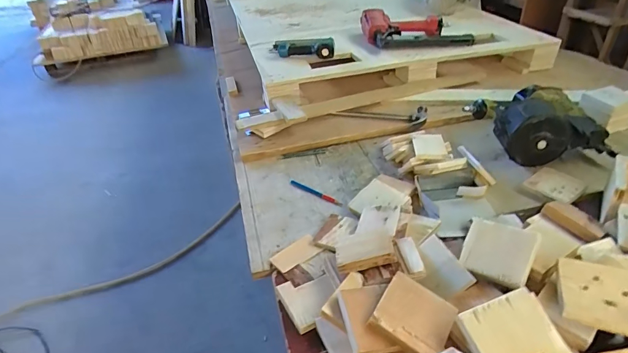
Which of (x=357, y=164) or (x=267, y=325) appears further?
(x=267, y=325)

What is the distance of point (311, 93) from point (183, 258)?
0.829 meters

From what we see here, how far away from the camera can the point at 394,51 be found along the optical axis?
118.0 cm

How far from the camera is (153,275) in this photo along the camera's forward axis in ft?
4.739

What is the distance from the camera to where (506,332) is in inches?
17.44

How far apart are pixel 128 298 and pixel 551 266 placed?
1.328 metres

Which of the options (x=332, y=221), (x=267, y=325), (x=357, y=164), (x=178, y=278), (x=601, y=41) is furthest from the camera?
(x=601, y=41)

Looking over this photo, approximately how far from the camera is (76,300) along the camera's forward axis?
1.342 m

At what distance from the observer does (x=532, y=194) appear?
29.83 inches

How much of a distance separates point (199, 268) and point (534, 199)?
1.153 metres

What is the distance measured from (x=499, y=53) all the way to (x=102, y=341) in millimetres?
1555

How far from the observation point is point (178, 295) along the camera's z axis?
140.9 centimetres

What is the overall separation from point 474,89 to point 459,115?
0.118m

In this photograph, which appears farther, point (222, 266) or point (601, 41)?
point (601, 41)

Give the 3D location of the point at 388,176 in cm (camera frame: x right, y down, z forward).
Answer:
(15.9, -0.1, 84.2)

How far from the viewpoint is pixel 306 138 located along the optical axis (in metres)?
0.960

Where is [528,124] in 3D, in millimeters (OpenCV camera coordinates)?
(431, -104, 792)

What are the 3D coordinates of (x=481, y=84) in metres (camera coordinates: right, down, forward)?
(0.497, -0.272, 1.167)

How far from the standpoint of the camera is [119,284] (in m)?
1.411

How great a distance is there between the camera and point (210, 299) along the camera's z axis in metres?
1.369

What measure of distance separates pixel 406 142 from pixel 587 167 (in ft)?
1.295

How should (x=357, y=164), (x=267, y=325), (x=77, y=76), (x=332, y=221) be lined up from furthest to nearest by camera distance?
(x=77, y=76) > (x=267, y=325) > (x=357, y=164) > (x=332, y=221)

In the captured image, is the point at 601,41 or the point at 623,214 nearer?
the point at 623,214
